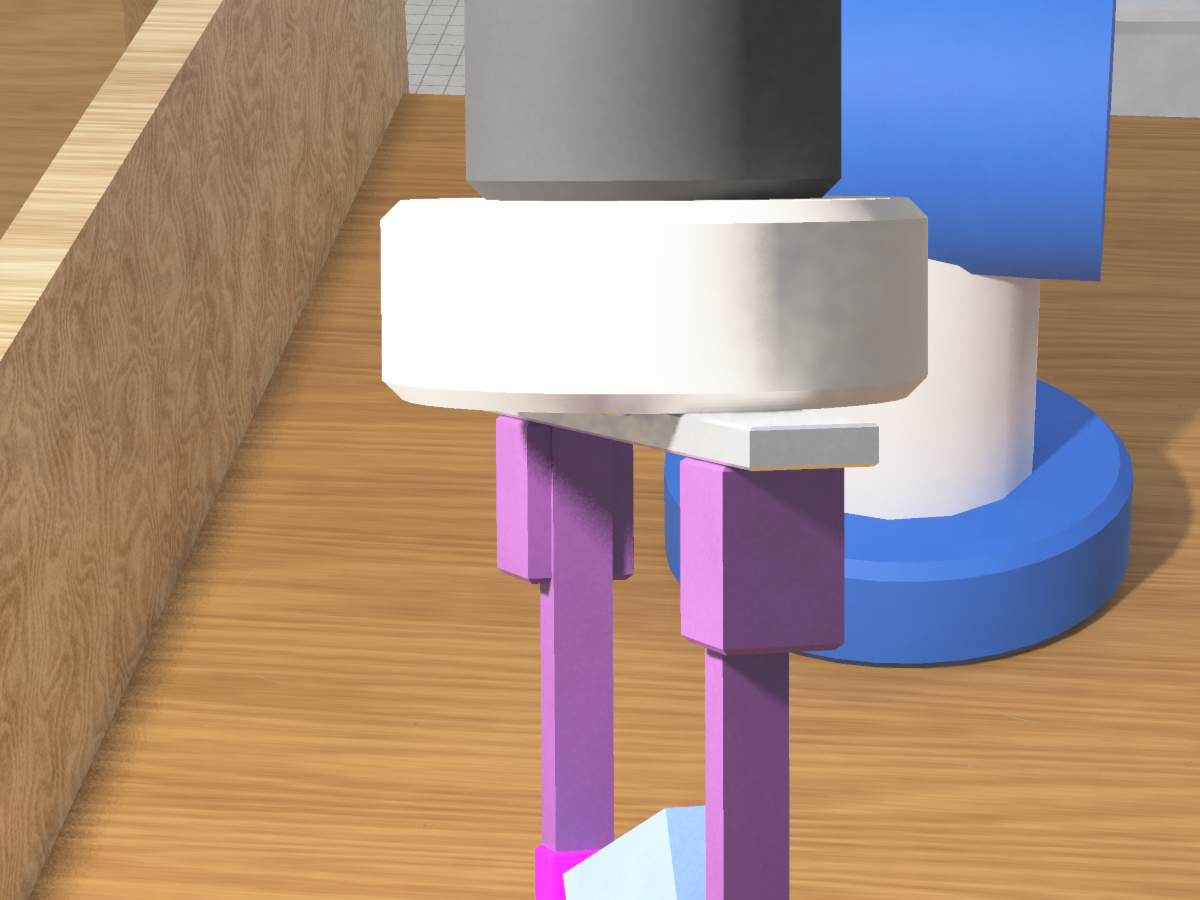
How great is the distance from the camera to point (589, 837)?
1.946 ft

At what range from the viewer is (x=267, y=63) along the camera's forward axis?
1.187m

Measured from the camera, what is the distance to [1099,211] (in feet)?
3.217

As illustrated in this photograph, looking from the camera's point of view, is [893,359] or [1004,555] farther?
[1004,555]

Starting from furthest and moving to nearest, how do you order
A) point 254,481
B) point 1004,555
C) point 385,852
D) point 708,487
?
point 254,481
point 1004,555
point 385,852
point 708,487

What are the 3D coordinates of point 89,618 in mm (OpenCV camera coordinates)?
(-141, 46, 997)

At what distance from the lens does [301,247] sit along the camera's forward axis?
4.109ft

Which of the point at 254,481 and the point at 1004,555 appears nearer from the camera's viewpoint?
the point at 1004,555

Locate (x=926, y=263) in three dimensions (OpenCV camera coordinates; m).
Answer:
(0.049, -0.028, 0.543)

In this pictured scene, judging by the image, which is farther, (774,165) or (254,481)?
(254,481)

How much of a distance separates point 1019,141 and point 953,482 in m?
0.116

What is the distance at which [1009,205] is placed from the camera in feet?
3.227

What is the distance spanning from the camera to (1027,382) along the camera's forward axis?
1050 mm

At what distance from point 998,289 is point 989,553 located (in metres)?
0.075

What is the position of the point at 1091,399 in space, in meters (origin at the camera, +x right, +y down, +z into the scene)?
(0.161, -0.017, 1.186)

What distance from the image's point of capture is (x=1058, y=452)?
1.080 metres

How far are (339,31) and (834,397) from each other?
802 millimetres

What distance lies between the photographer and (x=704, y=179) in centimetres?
52.3

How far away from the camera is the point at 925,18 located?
976mm

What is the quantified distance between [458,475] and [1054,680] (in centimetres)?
21.8

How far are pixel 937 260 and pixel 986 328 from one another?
29 millimetres

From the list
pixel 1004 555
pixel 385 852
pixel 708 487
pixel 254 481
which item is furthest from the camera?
pixel 254 481

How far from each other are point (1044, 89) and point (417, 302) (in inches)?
18.45
